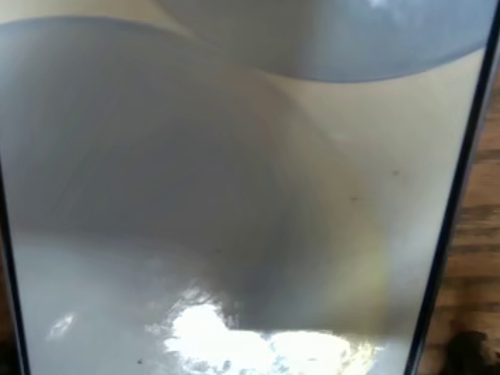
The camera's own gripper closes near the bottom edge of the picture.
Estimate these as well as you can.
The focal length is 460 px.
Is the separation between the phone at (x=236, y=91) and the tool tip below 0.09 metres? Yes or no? yes
